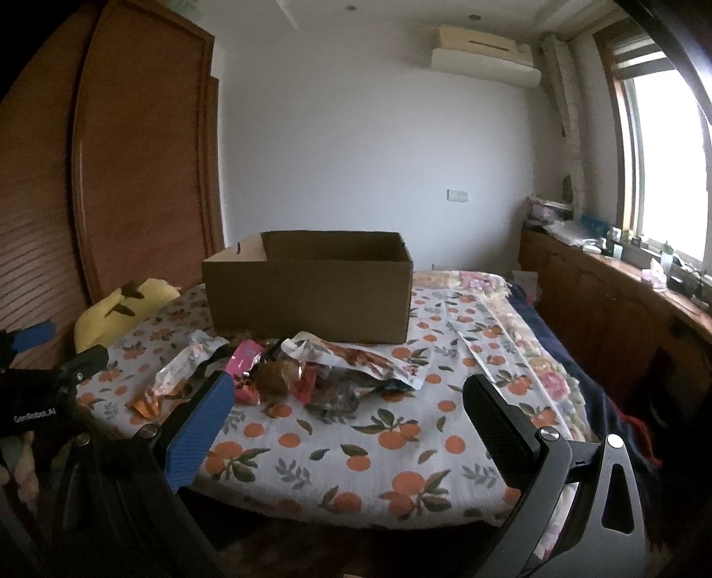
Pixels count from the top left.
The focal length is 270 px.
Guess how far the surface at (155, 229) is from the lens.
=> The depth is 0.85 m.
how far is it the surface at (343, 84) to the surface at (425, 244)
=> ~1.47 m
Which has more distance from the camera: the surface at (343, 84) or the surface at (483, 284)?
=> The surface at (343, 84) is more distant.
